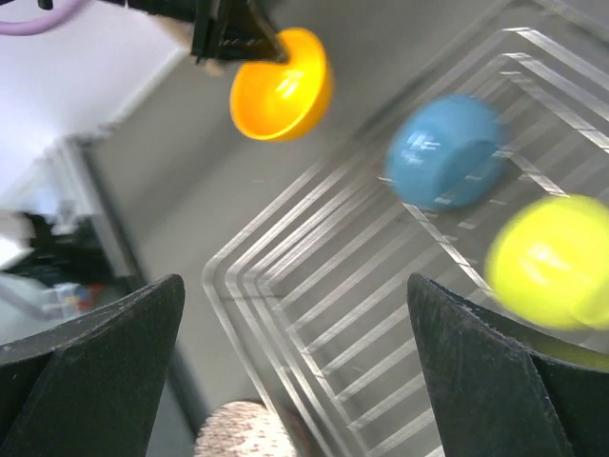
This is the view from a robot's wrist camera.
**To set a cup down as far from the blue bowl located at x=442, y=152 as possible, which side of the image should it go on, left or right? Format: JSON**
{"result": "left"}

**Compared with the spot now at the image centre, does the blue bowl located at x=442, y=152 slip out of the picture later or earlier when the camera turns left? Format: JSON**
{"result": "earlier"}

